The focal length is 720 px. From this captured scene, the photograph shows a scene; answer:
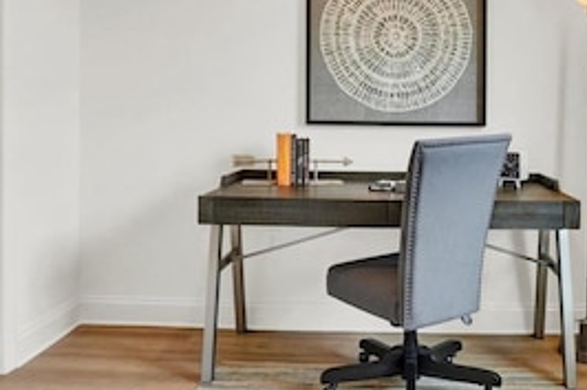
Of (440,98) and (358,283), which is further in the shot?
(440,98)

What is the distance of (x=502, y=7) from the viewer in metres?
3.38

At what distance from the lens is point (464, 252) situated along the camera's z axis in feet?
8.73

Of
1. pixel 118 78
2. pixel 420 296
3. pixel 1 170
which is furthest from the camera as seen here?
pixel 118 78

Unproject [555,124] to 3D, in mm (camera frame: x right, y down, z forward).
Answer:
(1294, -344, 3433)

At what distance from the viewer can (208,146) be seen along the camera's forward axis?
367 centimetres

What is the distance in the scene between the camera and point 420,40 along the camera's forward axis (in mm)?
3446

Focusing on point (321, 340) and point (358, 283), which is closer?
point (358, 283)

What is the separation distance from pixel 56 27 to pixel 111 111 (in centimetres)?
49

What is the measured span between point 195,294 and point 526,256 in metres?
1.64

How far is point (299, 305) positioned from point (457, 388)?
1034 mm

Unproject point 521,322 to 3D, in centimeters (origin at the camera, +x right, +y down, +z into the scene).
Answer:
(113, 63, 357)

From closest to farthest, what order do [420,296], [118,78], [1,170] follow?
[420,296] → [1,170] → [118,78]

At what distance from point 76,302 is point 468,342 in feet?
6.35

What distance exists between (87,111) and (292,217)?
1.42 m

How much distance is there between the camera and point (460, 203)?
257cm

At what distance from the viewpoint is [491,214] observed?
2725 millimetres

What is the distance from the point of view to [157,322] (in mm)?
3830

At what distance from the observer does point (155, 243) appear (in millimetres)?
3789

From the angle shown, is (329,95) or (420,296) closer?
(420,296)

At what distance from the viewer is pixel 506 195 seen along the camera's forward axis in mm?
3052

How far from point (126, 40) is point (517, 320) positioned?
2383 mm

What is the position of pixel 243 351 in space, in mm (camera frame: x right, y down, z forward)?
(-205, 689, 3446)
